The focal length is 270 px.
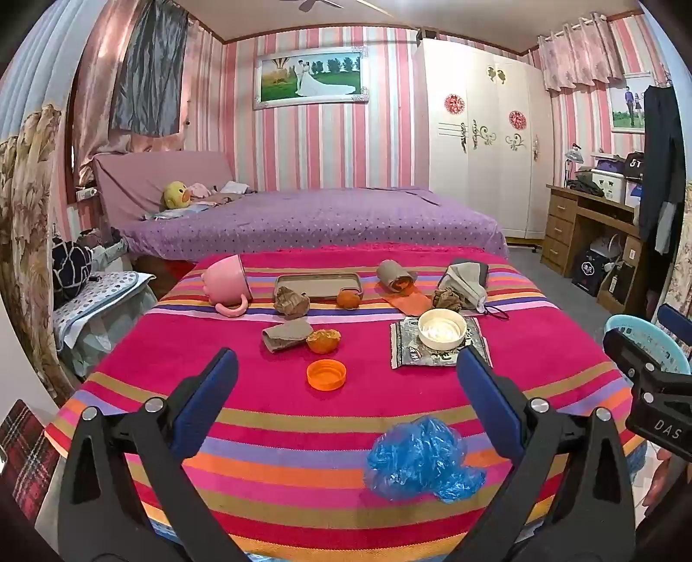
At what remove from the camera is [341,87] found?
2491 millimetres

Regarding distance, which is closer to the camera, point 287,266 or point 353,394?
point 353,394

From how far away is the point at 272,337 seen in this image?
0.30 metres

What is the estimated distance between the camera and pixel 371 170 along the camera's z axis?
2893mm

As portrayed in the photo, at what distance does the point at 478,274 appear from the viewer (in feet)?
1.35

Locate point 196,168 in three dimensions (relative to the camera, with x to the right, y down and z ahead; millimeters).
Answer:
(-1443, -1031, 2147)

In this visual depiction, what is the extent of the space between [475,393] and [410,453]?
0.08m

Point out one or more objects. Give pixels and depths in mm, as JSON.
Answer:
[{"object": "tipped pink mug", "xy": [227, 281], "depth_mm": 382}, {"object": "striped pink cloth", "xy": [277, 398], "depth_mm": 238}, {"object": "printed wrapper", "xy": [405, 357], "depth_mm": 282}, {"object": "tan tray", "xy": [318, 285], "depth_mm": 465}, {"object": "white lid", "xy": [442, 329], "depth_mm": 303}, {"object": "orange cap", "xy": [327, 374], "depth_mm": 262}]

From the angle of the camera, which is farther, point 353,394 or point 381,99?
point 381,99

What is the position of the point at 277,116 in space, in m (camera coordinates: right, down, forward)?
(-0.793, -1.842, 2.635)

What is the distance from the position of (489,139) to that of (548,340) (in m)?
2.60

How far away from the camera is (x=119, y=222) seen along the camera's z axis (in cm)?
118.6

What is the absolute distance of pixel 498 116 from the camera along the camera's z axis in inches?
79.70

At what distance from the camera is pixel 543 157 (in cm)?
212.6

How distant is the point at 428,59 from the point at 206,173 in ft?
8.20

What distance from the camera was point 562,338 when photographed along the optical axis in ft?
0.93

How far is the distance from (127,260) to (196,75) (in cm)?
218.5
